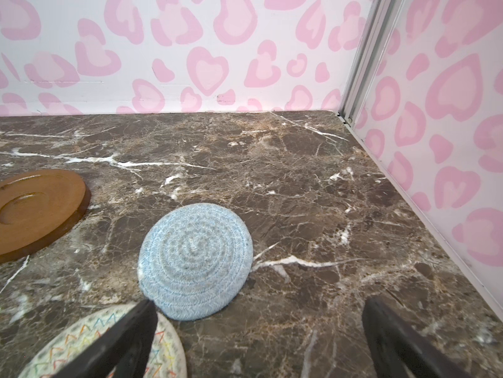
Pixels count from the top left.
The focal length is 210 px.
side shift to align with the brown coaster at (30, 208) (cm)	23.5 left
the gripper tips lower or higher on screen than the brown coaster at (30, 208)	lower
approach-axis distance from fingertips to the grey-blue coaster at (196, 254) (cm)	9.0
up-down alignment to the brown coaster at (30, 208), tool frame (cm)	2.9 down
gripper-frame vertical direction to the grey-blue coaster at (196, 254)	down
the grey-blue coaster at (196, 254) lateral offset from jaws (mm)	56 left
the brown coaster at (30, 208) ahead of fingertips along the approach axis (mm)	130
